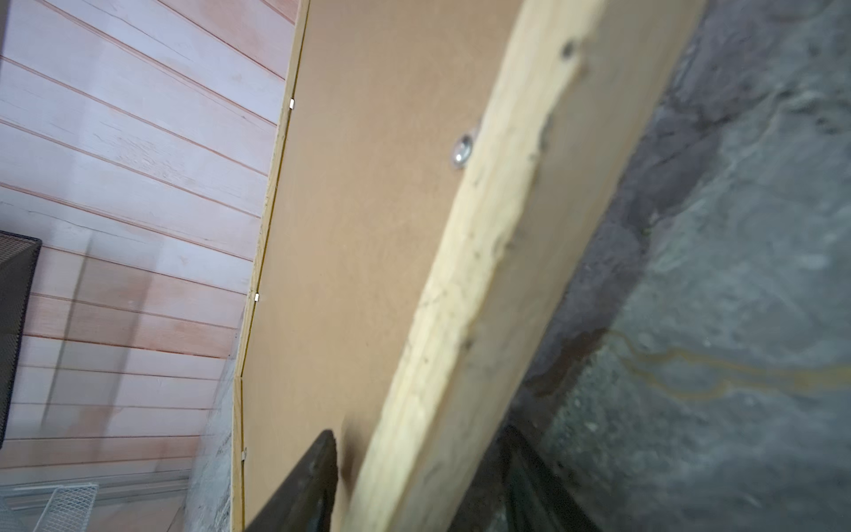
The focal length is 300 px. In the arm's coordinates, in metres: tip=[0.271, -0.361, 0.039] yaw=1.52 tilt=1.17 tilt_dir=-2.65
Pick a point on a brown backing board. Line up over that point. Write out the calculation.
Brown backing board: at (400, 63)
Where the gripper would land: (476, 443)
Offset right in the image ≈ 0.037 m (measured parallel to the ground, though from here the point appears left of the landing spot)
Offset up in the image ≈ 0.099 m
Image right, in the arm's axes = (cos(yaw), sin(yaw)) = (cos(1.52), sin(1.52)) = (0.051, 0.999)
Image up, in the arm's axes = (-sin(yaw), cos(yaw)) = (-0.999, 0.051)
Move = offset right * image right + offset up * image up = 0.037 * (0.051, 0.999) + 0.099 * (-0.999, 0.051) = (-0.097, 0.042) m
Target = tip + move = (0.271, -0.361) + (-0.097, 0.042) = (0.174, -0.319) m
Length of the move = sqrt((-0.097)^2 + 0.042^2) = 0.106 m
Lined up to begin with (within 0.02 m)? 0.106 >= 0.02, so no
